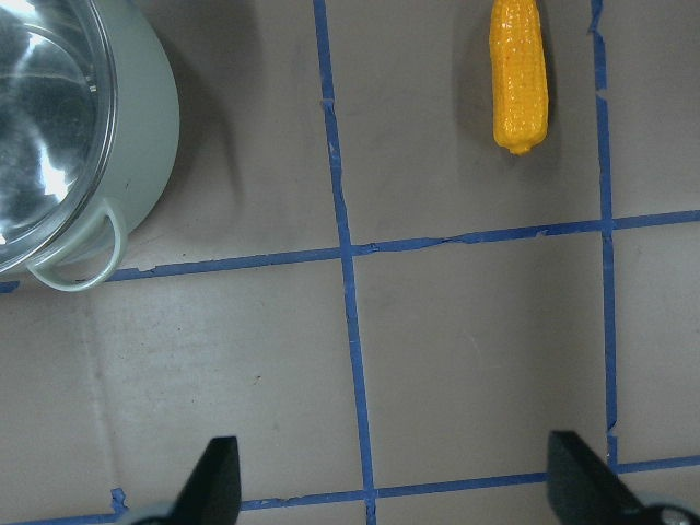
Query: Does the corn come after or before the image centre in a right-to-left scan?
(a) after
(b) before
Result: b
Query: If you stood opposite the camera facing the lens, which side is the corn on, right or left?
(a) left
(b) right
Result: a
Query: To turn away from the pot seen at 61,208, should the wrist camera pan right or left?
(a) left
(b) right
Result: b
